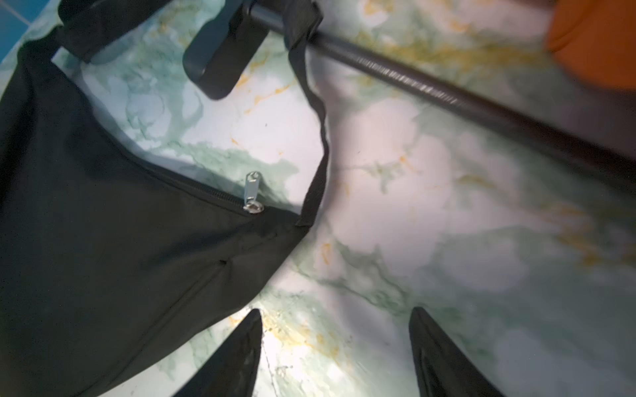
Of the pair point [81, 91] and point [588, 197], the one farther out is point [81, 91].
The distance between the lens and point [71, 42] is 8.1 inches.
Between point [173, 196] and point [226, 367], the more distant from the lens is point [173, 196].
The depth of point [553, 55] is 5.4 inches.
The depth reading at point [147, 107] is 7.6 inches.
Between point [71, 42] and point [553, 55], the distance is 15.3 inches.
